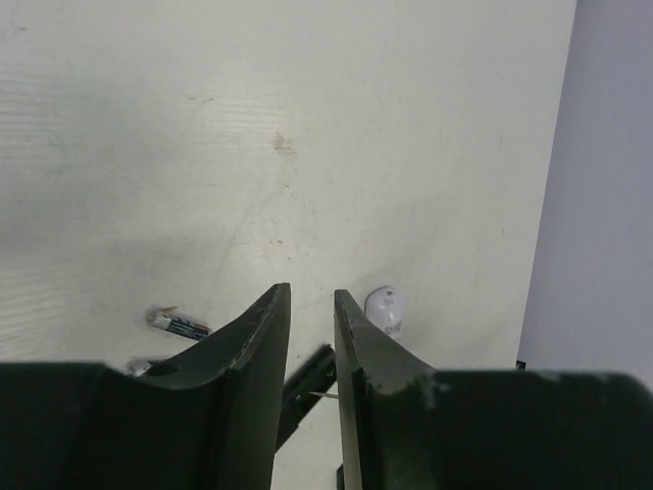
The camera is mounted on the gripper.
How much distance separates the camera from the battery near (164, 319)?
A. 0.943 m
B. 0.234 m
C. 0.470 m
B
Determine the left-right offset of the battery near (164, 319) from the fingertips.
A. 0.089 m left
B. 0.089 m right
A
